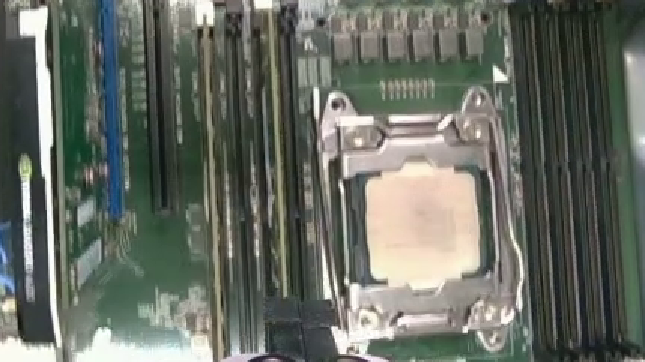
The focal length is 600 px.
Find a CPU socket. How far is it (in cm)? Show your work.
Pixel: (418, 236)
Edges: (416, 115), (423, 335)
Apparent size = sqrt((423 - 416)**2 + (335 - 115)**2) = 220 px
Physical size ~ 8.4 cm
Distance = focal length * physical size / apparent size = 600 * 8.4 / 220 = 22.9 cm
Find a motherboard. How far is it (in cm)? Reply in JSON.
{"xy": [104, 111], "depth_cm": 20.9}
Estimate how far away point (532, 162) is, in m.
0.23
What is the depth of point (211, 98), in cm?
22.5
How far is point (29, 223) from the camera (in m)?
0.15
